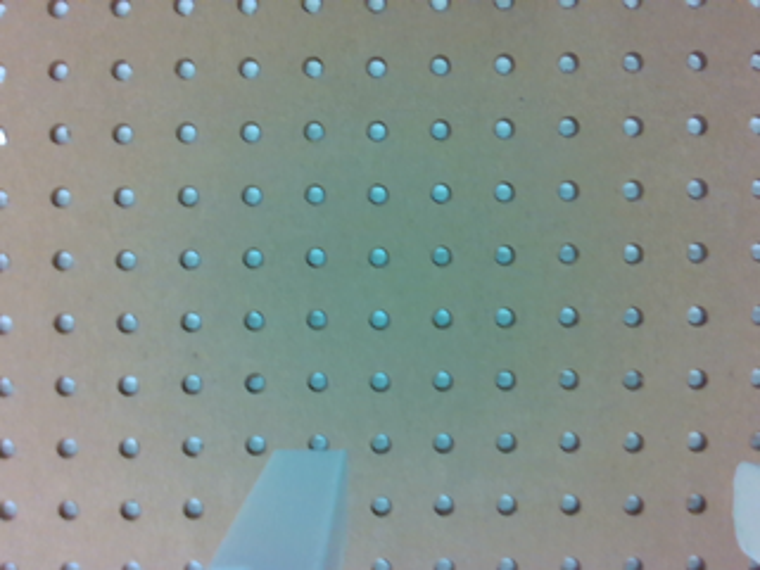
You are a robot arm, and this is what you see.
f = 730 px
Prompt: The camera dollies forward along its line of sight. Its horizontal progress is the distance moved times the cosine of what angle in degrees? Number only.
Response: 89

